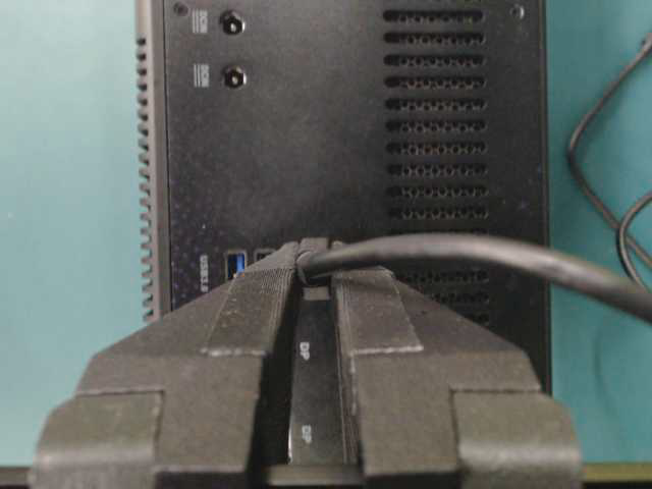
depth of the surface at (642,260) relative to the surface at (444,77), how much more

193 mm

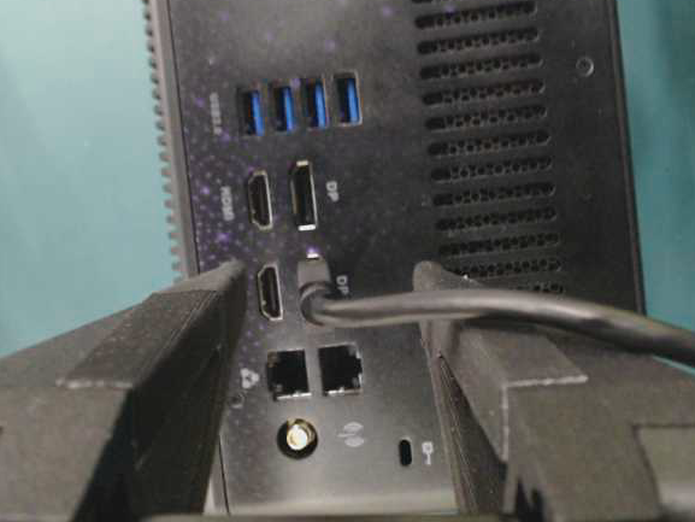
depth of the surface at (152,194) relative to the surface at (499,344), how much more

262 mm

